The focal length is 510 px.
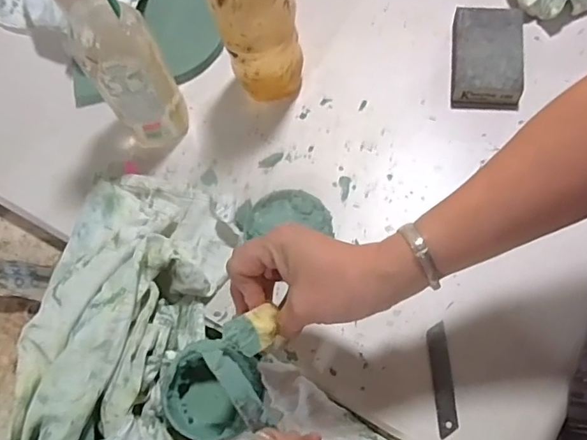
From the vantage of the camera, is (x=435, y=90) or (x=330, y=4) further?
(x=330, y=4)

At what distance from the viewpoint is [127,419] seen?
39.1 cm

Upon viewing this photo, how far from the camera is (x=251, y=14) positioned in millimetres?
456

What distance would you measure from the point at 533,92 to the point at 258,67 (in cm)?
28.3

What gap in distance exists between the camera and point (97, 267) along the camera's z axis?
456 mm

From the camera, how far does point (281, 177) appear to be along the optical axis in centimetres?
52.8

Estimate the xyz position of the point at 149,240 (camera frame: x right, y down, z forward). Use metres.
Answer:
(-0.125, 0.021, 0.470)

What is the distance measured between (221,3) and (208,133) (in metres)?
0.145

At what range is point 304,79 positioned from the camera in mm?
574

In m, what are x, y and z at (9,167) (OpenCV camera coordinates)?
(-0.289, -0.049, 0.569)

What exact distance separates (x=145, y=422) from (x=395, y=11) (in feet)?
1.629

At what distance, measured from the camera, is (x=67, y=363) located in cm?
40.1

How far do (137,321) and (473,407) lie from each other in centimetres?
29.9

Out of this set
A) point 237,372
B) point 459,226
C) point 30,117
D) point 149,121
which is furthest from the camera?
point 30,117

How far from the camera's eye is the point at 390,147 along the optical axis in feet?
1.734

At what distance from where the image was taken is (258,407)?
36.7 centimetres

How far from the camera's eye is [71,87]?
0.606 m

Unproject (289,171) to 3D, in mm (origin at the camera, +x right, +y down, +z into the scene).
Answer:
(-1, -46, 529)

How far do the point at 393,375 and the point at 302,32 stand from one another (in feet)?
1.254

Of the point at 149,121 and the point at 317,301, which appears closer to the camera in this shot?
the point at 317,301

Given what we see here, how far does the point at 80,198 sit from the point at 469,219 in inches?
15.84

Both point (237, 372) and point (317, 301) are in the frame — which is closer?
point (317, 301)

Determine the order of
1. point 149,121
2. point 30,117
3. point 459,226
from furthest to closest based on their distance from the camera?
point 30,117
point 149,121
point 459,226
